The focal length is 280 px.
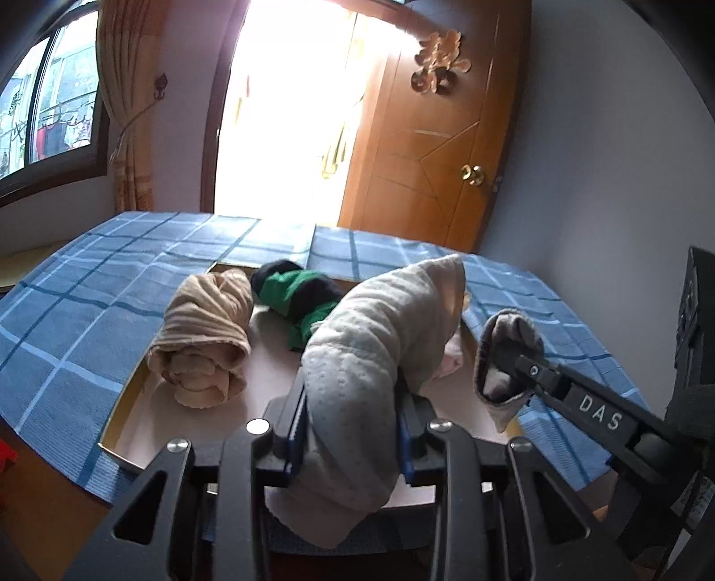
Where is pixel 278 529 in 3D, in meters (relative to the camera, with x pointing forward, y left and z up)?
(0.111, 0.042, -0.127)

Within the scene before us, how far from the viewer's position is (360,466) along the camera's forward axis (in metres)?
0.079

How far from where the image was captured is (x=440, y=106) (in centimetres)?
77.9

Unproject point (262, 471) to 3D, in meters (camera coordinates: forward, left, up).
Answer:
(0.063, 0.025, -0.046)

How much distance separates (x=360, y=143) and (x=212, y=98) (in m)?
0.780

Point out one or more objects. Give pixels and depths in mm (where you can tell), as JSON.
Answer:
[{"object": "pale grey rolled underwear", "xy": [376, 340], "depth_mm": 97}, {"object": "wooden door", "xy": [425, 148], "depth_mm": 895}, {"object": "beige striped roll", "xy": [206, 331], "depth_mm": 166}, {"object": "bright open doorway", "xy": [291, 103]}, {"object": "blue checked cloth", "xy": [81, 304]}, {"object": "open drawer", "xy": [130, 393], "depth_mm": 139}]

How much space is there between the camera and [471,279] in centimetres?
48.9

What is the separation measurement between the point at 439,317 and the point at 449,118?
97.8cm

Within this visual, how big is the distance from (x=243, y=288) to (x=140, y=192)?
1077 mm

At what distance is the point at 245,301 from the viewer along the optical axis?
0.233 meters

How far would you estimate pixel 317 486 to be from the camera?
0.253 feet

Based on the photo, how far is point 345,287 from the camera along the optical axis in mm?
345

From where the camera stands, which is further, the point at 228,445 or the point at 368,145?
the point at 368,145

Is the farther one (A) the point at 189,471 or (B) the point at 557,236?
(B) the point at 557,236

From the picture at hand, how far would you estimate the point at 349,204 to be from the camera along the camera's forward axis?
1403 mm

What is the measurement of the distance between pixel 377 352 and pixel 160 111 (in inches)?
51.79

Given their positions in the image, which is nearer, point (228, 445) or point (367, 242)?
point (228, 445)

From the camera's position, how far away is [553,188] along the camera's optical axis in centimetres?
59.8
